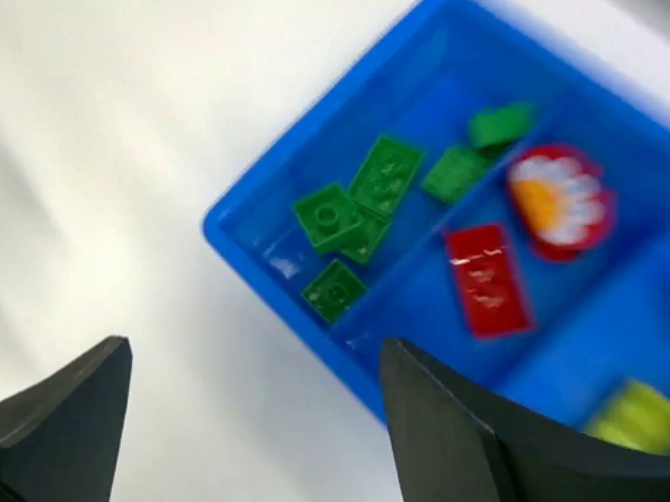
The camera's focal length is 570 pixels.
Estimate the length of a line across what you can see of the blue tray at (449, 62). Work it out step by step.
Actual size ~ 23.3 cm
Opposite edges: (338, 82), (634, 378)
Apparent size = sqrt((634 - 338)**2 + (378 - 82)**2) = 419 px
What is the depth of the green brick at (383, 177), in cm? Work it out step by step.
Actual size ~ 4.5 cm
Opposite edges: (368, 206), (402, 143)
Apparent size = sqrt((402 - 368)**2 + (206 - 143)**2) = 72 px
Depth = focal length * actual size / apparent size = 570 * 4.5 / 72 = 35.6 cm
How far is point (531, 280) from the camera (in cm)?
33.5
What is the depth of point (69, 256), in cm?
42.3
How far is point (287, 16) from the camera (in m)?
0.42
